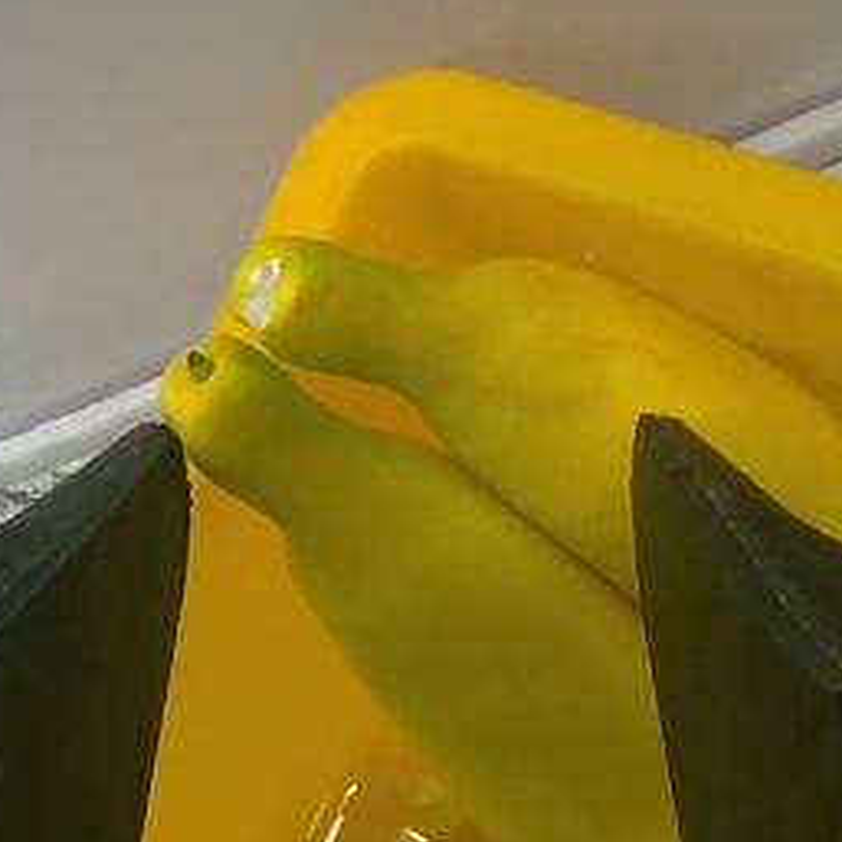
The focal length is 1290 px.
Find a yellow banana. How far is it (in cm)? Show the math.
Position in the image: (483, 633)
Endpoints: (411, 736), (601, 586)
Span in the image = sqrt((601 - 411)**2 + (736 - 586)**2) = 242 px
Actual span ~ 2.8 cm
Distance from the camera = focal length * actual span / span in the image = 1290 * 2.8 / 242 = 14.9 cm
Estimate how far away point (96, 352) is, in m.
0.238
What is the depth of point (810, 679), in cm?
7.6
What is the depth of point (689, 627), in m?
0.111
